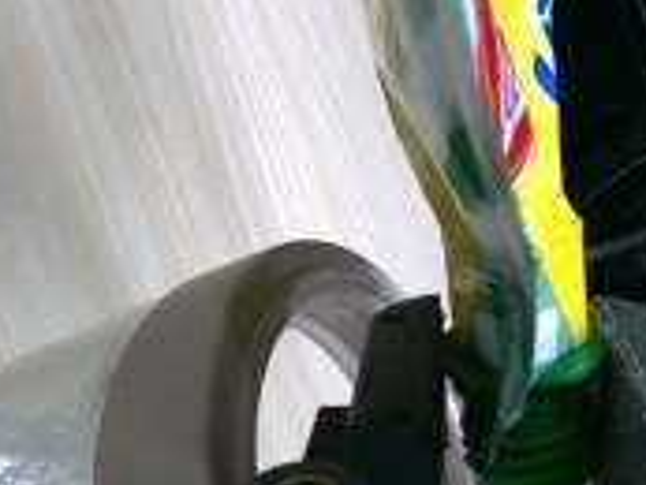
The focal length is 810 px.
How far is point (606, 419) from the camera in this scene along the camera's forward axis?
0.08 m

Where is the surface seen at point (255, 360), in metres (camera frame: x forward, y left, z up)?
(0.100, 0.008, -0.014)

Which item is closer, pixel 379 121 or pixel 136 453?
pixel 136 453

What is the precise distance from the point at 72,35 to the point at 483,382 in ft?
0.64

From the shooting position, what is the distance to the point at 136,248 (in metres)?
0.23

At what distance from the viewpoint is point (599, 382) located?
0.281ft

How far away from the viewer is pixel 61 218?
215 mm

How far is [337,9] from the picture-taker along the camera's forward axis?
43.3cm

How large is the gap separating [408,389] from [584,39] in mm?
2054

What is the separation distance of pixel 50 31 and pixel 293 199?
0.11m

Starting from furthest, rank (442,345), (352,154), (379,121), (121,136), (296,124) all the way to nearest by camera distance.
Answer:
1. (379,121)
2. (352,154)
3. (296,124)
4. (121,136)
5. (442,345)

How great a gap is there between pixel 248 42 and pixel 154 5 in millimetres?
56

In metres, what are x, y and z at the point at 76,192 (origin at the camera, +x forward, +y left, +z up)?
(0.223, 0.062, 0.012)

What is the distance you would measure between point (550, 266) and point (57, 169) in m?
0.17

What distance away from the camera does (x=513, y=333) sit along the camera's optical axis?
3.10 inches

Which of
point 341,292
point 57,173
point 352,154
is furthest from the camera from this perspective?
point 352,154

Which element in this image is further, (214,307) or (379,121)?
(379,121)

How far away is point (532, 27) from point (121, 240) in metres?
0.18

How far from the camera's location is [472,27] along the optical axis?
0.212 feet

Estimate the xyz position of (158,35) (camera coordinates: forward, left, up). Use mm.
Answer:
(283, 52, 67)

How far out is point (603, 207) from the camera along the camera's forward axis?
194.1 cm

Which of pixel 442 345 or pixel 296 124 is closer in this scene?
pixel 442 345

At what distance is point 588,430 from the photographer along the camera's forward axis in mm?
85
